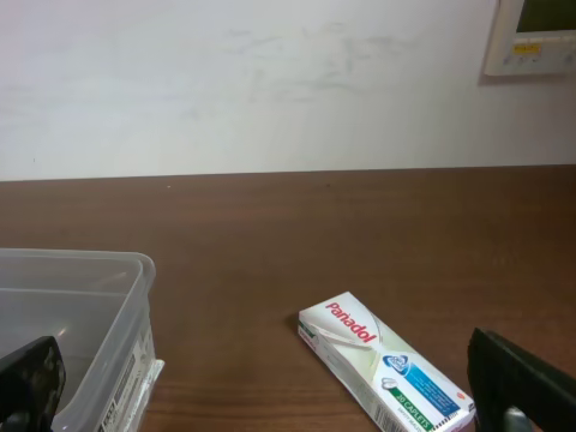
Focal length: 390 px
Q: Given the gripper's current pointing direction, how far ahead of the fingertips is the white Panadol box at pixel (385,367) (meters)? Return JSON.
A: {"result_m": 0.120}
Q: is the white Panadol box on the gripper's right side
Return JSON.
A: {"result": true}
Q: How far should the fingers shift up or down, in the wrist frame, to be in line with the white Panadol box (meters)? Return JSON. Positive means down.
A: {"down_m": 0.127}
